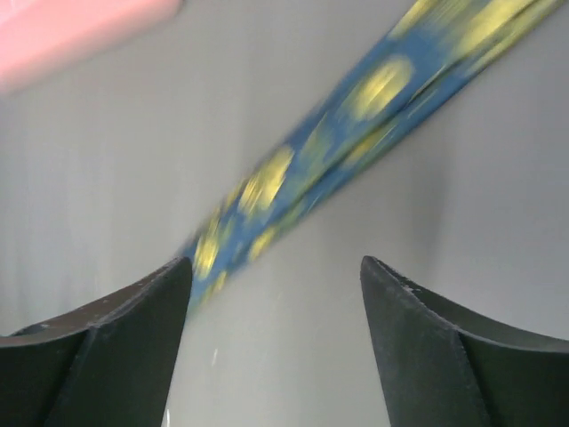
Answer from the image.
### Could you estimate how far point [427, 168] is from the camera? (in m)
Roughly 0.198 m

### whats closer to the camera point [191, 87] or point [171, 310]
Point [171, 310]

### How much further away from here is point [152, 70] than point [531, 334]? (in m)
Roughly 0.212 m

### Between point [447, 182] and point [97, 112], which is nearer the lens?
Point [447, 182]

